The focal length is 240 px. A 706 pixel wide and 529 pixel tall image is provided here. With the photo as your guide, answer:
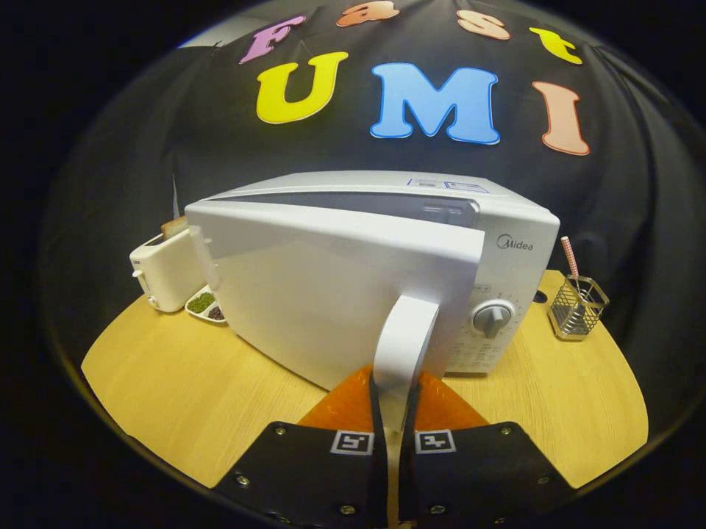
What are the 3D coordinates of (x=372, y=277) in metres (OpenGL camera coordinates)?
(0.010, -0.008, -0.125)

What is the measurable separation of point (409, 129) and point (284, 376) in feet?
2.18

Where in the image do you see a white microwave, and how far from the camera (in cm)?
[507,250], 15.8 cm

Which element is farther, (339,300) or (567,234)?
(567,234)

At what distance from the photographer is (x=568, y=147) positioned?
0.36m

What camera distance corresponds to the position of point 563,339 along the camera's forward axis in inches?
10.45

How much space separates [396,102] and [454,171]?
0.27m

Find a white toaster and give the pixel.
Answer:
[165,275]

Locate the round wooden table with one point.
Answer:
(168, 382)

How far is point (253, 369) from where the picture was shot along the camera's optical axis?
0.962ft

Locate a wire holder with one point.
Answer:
(578, 307)

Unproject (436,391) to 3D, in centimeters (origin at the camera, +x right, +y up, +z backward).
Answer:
(3.8, -7.2, -9.8)

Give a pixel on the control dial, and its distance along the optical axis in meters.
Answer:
(492, 317), 0.186 meters

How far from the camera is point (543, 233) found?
0.460 feet

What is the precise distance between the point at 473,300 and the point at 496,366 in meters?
0.16

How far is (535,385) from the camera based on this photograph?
20.6 centimetres

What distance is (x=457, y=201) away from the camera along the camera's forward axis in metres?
0.16

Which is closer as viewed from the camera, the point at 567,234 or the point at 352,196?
the point at 352,196

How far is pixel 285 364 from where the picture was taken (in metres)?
0.28

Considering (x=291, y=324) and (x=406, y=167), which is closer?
(x=291, y=324)

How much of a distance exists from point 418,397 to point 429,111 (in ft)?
2.21

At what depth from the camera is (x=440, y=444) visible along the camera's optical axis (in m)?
0.06
